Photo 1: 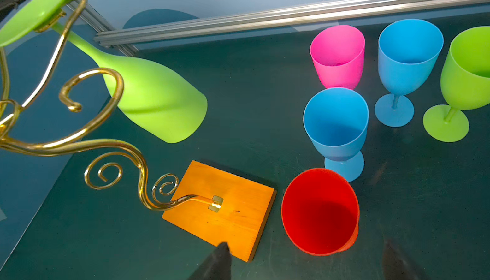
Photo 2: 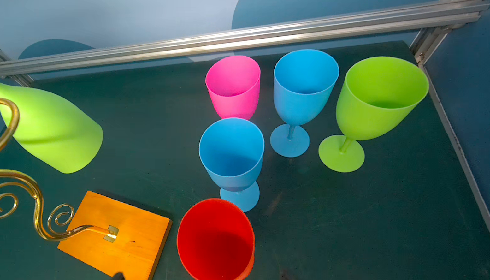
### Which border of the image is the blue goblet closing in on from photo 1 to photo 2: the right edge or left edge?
left edge

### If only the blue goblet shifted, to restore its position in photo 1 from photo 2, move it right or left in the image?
right

